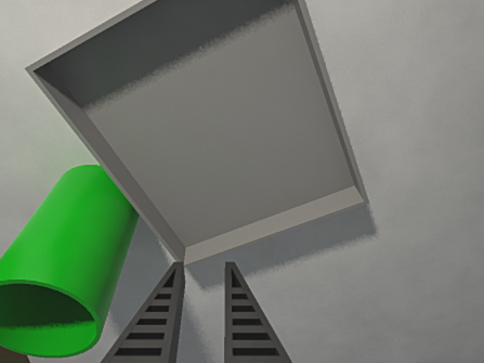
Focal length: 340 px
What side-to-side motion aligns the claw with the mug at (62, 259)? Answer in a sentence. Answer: The side offset from the fingertips to the mug at (62, 259) works out to 8.2 cm to the left.
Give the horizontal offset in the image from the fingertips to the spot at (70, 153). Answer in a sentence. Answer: The arm's lateral step to align the jaws with the spot at (70, 153) is 11.2 cm to the left.
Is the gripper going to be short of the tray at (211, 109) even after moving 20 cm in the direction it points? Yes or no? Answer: No.
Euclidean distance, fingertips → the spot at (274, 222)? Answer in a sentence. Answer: The spot at (274, 222) lies roughly 15.4 cm from the fingertips.
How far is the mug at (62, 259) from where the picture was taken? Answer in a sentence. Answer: The mug at (62, 259) lies at roughly 18.8 cm from the camera.
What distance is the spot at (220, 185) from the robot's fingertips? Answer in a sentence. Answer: The spot at (220, 185) is located 14.0 cm from the end effector's fingertips.
